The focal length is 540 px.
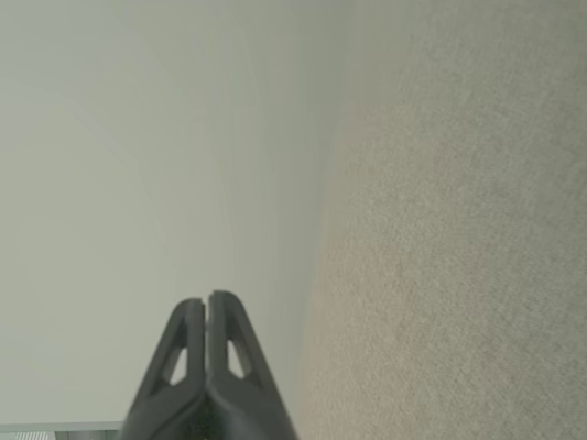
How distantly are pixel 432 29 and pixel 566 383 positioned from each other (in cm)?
17.5

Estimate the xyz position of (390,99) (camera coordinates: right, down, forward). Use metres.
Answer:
(0.053, -0.068, 0.328)

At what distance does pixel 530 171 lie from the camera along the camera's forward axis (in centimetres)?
20.9

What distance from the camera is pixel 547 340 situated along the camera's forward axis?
19.6 cm

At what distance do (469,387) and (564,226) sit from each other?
0.268 feet

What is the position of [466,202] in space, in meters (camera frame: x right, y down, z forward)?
(0.072, -0.007, 0.245)

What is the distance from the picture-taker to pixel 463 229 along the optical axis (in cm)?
24.5

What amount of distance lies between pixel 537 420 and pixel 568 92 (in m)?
0.111

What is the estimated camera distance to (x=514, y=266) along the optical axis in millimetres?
214

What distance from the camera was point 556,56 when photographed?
0.659 feet

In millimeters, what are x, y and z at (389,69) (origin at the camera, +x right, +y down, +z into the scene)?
(53, -86, 332)

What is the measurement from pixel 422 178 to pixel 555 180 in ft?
0.291

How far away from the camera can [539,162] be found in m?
0.206

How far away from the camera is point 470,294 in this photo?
0.238 m

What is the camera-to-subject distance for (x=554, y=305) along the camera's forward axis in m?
0.194

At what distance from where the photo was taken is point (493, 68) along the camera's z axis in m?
0.232

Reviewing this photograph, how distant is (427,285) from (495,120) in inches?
3.29

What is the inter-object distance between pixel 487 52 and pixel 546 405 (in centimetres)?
13.7
